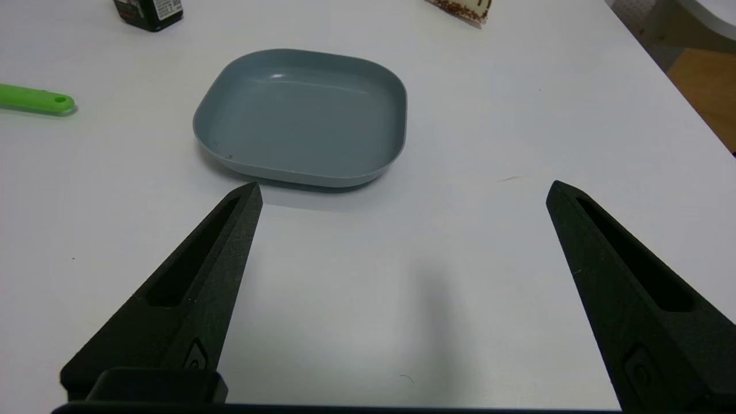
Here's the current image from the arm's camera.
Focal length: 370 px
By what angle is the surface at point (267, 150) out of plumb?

About 88 degrees

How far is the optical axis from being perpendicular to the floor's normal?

About 50 degrees

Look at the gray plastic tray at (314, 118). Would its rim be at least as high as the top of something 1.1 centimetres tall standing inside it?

Yes

